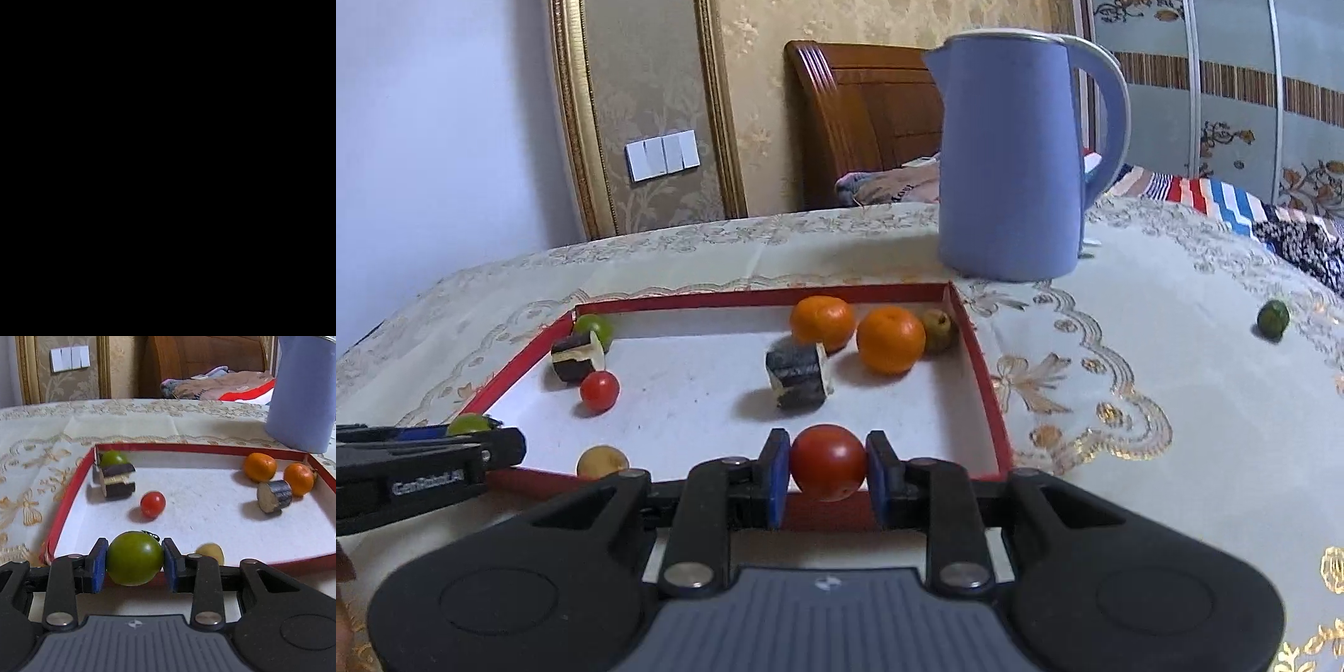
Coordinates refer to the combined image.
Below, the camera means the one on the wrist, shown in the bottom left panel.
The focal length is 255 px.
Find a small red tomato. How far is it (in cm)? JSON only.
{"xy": [152, 504], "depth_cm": 24.9}
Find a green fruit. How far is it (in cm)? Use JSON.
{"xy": [114, 458], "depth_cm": 30.0}
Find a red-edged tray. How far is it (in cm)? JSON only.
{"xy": [66, 502], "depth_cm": 23.1}
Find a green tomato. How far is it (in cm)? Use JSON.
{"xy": [134, 563], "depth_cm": 13.0}
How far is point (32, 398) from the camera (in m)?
0.850
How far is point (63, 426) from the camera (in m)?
0.483
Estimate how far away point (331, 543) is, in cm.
21.2
